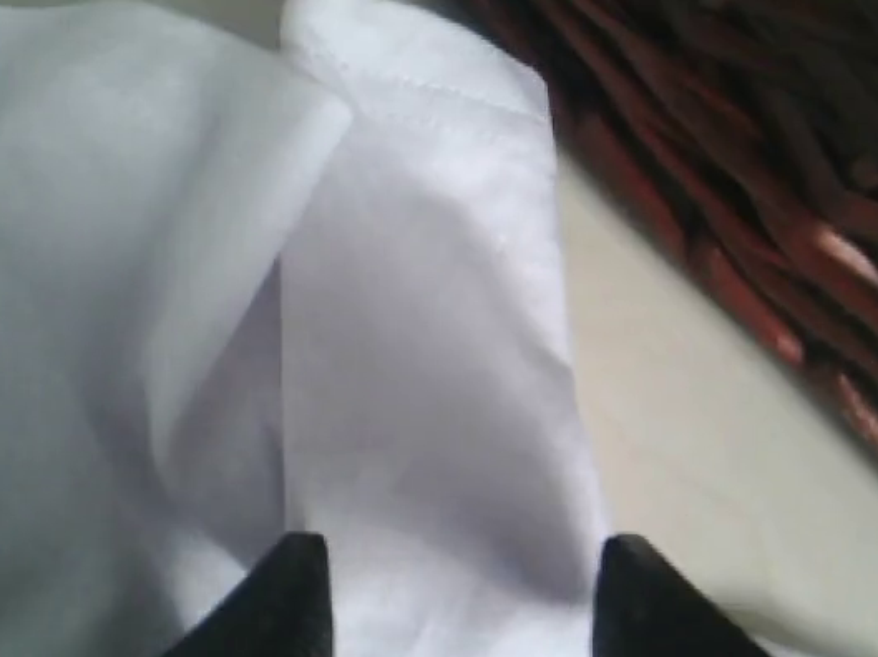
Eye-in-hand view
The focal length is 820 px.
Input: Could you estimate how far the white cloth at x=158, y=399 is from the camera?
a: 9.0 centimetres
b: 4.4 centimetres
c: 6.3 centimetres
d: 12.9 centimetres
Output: d
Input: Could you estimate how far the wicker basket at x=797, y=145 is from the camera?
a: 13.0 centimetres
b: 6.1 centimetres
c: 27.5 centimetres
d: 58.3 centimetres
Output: a
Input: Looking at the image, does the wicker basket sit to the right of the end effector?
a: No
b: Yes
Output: b
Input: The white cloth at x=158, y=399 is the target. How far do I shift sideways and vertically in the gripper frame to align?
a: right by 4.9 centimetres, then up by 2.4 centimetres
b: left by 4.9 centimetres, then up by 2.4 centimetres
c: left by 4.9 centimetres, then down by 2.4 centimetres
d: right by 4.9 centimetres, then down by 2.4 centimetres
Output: b
